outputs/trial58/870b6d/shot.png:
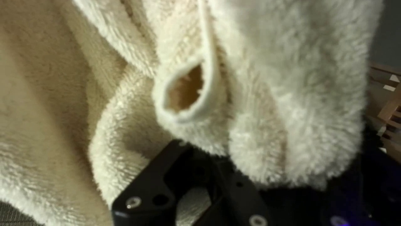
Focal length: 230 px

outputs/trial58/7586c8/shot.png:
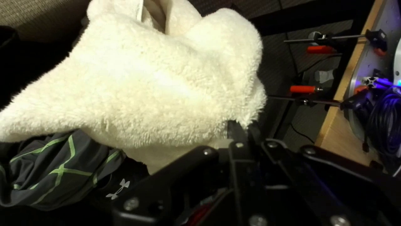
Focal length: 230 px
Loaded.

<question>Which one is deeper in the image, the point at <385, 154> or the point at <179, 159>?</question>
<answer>the point at <385, 154></answer>
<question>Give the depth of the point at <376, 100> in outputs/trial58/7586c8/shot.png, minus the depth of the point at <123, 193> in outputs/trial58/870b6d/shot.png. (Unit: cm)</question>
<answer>45.4 centimetres</answer>
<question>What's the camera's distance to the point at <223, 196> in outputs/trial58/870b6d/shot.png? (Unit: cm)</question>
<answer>8.9 centimetres</answer>
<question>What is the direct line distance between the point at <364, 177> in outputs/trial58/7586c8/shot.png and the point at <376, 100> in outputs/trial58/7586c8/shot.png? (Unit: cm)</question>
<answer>56.5 centimetres</answer>
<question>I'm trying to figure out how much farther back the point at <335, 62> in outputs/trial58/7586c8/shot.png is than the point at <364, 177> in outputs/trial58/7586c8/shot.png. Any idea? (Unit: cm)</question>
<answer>175.9 centimetres</answer>
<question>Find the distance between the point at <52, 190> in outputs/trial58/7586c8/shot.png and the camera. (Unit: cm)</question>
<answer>37.8 centimetres</answer>
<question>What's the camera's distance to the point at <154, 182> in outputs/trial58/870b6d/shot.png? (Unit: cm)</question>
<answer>9.5 centimetres</answer>
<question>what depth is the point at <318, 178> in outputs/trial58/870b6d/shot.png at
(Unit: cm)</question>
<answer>8.9 centimetres</answer>
